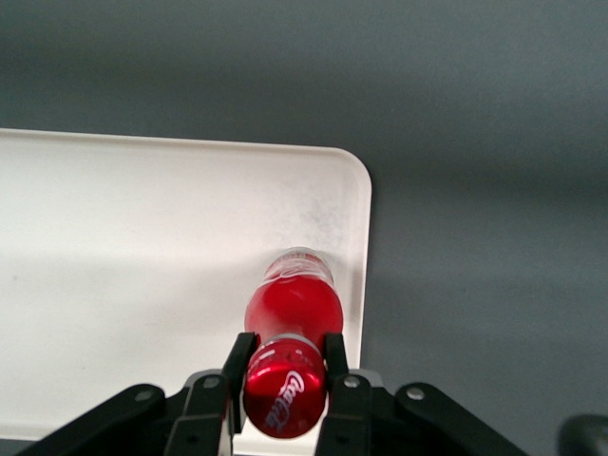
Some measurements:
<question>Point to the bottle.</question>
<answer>(290,324)</answer>
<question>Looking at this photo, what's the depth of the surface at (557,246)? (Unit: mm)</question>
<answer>About 319 mm.</answer>
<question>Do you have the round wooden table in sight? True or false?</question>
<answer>False.</answer>
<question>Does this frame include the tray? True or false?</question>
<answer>True.</answer>
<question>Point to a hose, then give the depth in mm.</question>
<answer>Hose not found.</answer>
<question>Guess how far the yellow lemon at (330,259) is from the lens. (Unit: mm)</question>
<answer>No yellow lemon in this image.</answer>
